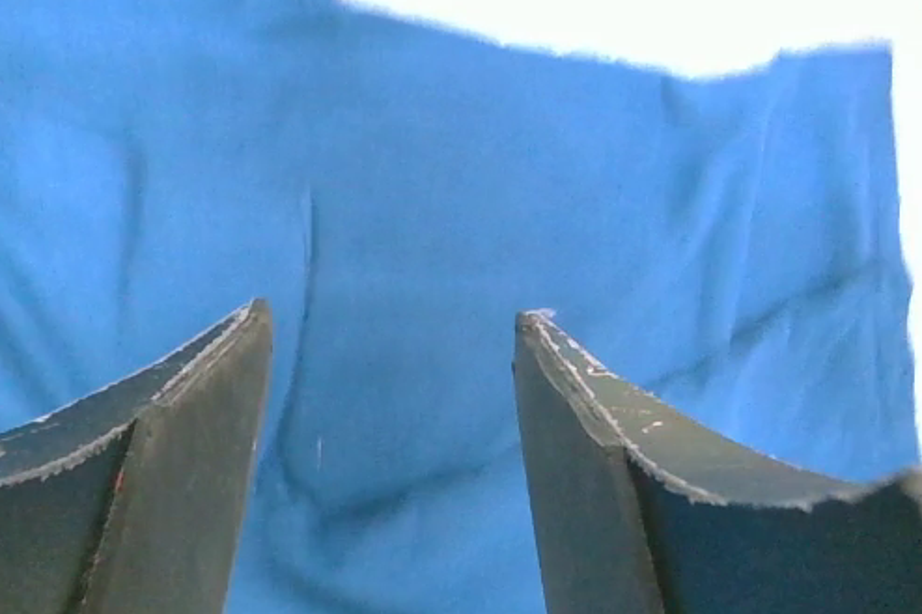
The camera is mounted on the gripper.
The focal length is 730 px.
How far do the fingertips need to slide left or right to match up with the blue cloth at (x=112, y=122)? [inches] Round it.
left: 4in
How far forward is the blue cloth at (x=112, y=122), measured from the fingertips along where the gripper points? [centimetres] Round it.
12cm
